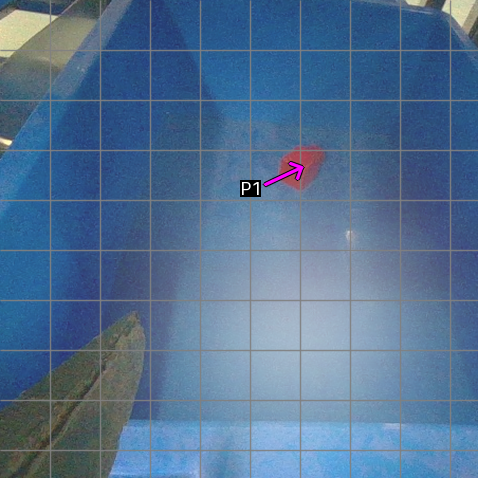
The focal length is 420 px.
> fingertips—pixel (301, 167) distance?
0.391 metres
